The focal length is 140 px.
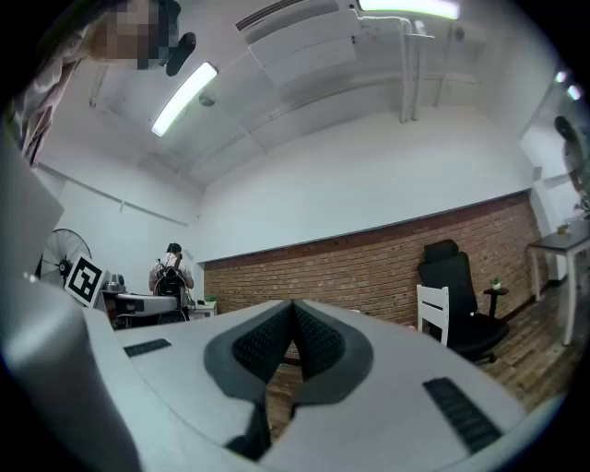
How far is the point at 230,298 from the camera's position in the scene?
1.84 metres

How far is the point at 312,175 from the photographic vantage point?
5.276 ft

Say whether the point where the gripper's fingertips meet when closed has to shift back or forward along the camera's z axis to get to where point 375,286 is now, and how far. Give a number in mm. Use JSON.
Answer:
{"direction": "forward", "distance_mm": 1066}

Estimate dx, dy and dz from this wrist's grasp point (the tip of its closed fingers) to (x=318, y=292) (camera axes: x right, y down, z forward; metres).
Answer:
(0.236, 0.571, 1.276)

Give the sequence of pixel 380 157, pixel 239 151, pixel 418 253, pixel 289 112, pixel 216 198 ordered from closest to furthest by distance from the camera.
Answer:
pixel 418 253 → pixel 380 157 → pixel 289 112 → pixel 239 151 → pixel 216 198

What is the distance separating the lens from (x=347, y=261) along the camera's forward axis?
1351 millimetres

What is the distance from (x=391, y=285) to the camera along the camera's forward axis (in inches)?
43.80

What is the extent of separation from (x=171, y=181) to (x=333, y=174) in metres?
2.93

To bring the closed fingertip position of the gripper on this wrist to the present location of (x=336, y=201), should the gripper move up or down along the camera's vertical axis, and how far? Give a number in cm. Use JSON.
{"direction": "up", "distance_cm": 38.7}

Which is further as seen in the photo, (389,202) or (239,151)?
(239,151)

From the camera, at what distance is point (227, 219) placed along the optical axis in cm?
208.2

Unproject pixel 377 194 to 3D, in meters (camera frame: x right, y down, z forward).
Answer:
(0.805, -0.390, 1.247)

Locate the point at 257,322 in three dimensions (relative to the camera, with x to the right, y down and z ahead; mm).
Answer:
(-23, 52, 72)

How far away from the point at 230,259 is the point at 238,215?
69.5 centimetres

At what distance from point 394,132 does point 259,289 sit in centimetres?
262.5

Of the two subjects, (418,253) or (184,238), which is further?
(184,238)

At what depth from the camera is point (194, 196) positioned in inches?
99.44

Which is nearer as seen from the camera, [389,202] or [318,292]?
[389,202]

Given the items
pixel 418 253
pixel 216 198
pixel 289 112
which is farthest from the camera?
pixel 216 198

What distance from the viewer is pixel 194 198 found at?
100.06 inches

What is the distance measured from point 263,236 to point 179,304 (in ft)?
3.92

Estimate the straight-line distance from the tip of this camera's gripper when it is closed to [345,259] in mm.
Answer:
1368

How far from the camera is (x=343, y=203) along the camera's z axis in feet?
4.50

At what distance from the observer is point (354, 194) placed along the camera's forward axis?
1.34 meters

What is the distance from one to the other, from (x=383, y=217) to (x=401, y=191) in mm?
342

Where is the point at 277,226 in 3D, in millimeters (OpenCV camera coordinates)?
(-222, -82, 1637)

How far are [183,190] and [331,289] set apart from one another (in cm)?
318.5
